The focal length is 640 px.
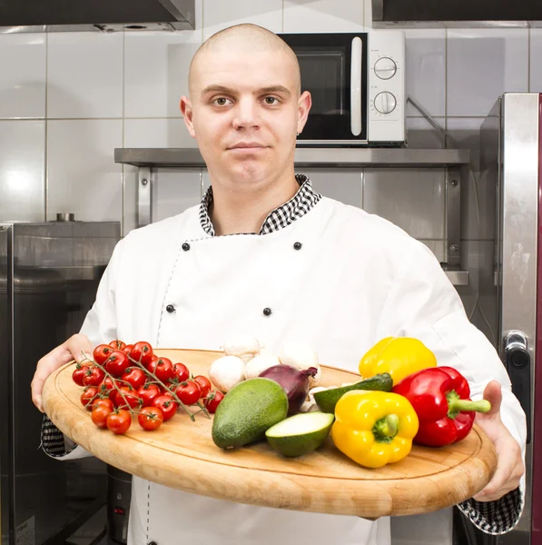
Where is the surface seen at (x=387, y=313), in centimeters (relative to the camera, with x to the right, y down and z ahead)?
(21, 8, 117)

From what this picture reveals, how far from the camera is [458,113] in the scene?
7.51 ft

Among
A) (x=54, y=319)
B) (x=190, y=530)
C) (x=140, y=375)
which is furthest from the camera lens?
(x=54, y=319)

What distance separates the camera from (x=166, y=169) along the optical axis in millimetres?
2395

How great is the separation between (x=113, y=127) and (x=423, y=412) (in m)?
2.00

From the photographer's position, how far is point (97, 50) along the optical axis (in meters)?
2.41

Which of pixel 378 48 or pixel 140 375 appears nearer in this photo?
pixel 140 375

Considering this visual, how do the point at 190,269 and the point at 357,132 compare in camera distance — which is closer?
the point at 190,269

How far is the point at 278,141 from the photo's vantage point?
1182 mm

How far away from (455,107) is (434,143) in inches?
5.8

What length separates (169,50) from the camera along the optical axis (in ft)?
7.81

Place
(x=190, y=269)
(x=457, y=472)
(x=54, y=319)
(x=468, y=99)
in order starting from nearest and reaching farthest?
(x=457, y=472), (x=190, y=269), (x=54, y=319), (x=468, y=99)

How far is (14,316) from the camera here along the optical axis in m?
1.67

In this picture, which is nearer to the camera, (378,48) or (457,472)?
(457,472)

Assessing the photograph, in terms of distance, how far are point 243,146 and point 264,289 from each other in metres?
0.27

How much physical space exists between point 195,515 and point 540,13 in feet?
6.04

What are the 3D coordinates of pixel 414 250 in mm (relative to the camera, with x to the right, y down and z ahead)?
(265, -41, 1185)

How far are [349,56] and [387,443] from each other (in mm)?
1645

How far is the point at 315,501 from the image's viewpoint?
60 centimetres

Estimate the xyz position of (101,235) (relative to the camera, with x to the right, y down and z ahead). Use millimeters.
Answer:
(-578, -125, 2188)

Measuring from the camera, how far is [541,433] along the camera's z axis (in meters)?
1.70

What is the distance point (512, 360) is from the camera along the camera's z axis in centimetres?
168

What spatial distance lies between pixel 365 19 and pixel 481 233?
35.6 inches
